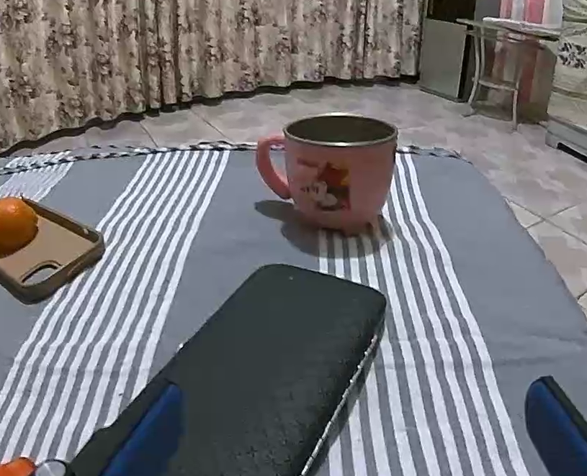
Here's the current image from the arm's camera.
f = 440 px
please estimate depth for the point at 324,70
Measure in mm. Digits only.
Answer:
2643
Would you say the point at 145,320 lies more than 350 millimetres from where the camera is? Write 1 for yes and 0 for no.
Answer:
0
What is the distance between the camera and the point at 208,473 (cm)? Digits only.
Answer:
14.5
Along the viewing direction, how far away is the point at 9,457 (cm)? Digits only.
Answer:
15.8
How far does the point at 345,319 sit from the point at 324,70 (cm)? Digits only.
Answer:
266.5
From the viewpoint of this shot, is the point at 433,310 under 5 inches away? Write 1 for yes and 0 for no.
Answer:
0
